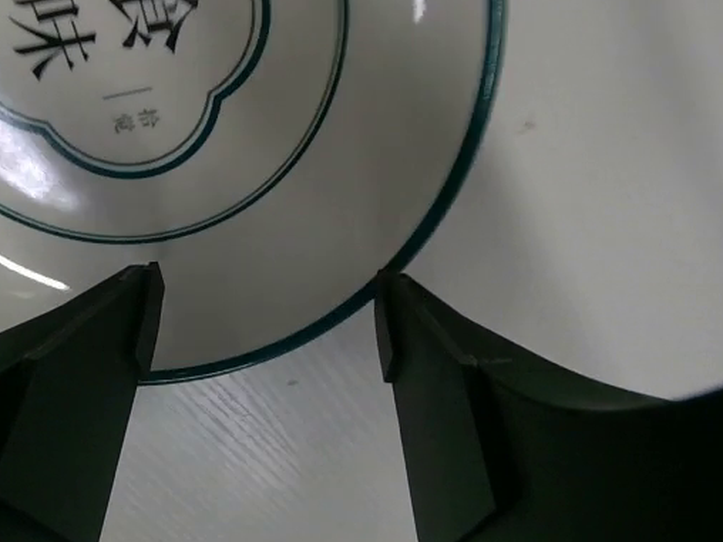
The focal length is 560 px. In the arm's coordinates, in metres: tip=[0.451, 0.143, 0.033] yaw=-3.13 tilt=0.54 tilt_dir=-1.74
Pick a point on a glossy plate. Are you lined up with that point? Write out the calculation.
Glossy plate: at (301, 216)
Going straight down, the gripper lands at: (260, 257)
Gap right in the picture ≈ 0.012 m
Gap up in the picture ≈ 0.013 m
Picture right, in the arm's axes = (cos(yaw), sin(yaw)) = (cos(-3.13), sin(-3.13)) = (-1.000, -0.012)
Picture up, in the arm's axes = (-sin(yaw), cos(yaw)) = (0.012, -1.000)
Move = gap right × picture right + gap up × picture up = 0.012 × (-1.000, -0.012) + 0.013 × (0.012, -1.000) = (-0.012, -0.013) m
Goal = tip + move = (0.451, 0.143) + (-0.012, -0.013) = (0.439, 0.130) m
Distance to move = √((-0.012)² + (-0.013)²) = 0.018 m
Lined up (within 0.02 m)? 0.018 < 0.02, so yes
